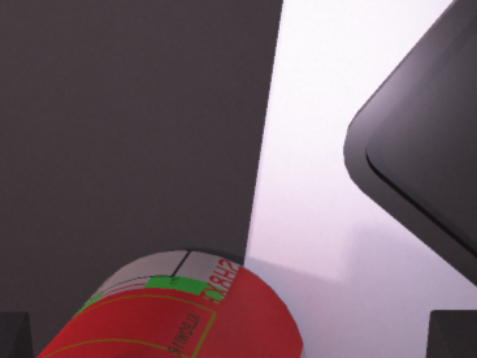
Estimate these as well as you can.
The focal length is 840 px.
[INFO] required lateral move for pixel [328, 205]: right
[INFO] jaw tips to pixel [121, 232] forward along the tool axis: 103 mm
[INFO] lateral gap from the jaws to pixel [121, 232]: left by 34 mm
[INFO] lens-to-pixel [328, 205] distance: 255 mm
